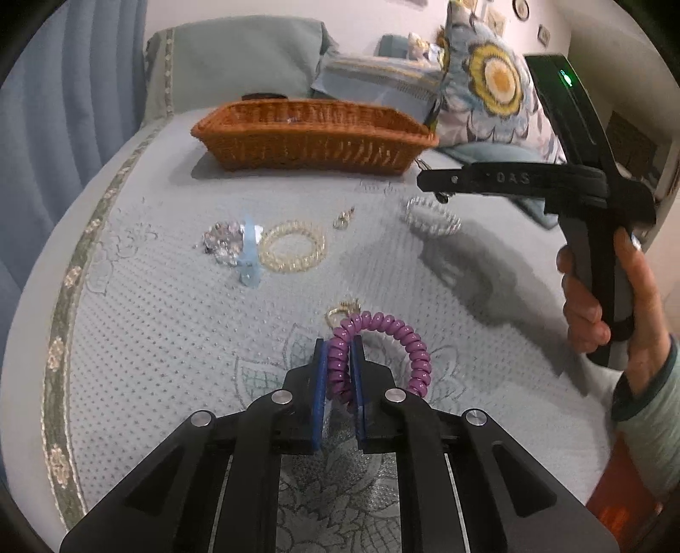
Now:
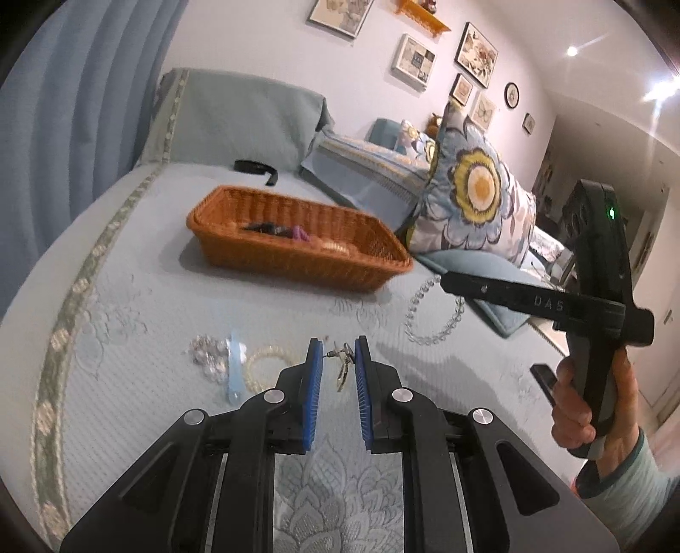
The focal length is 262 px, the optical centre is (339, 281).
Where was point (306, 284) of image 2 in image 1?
[327, 171]
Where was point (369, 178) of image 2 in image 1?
[383, 85]
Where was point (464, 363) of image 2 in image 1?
[509, 241]
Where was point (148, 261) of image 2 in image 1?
[160, 183]
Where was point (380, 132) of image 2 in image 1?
[389, 48]
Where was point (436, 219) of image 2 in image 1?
[458, 111]
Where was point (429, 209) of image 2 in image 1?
[448, 102]
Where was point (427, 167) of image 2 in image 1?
[441, 66]
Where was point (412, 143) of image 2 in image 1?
[424, 55]
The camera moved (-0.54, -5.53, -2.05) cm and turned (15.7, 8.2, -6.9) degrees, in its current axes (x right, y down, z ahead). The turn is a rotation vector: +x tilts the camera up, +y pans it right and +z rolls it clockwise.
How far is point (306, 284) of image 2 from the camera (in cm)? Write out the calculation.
In image 1: (327, 171)
Lens distortion: too large to triangulate
Depth by eye ≈ 33.0 cm
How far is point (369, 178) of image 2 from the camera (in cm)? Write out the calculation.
In image 1: (383, 85)
Lens distortion: too large to triangulate
Depth by eye ≈ 76.9 cm
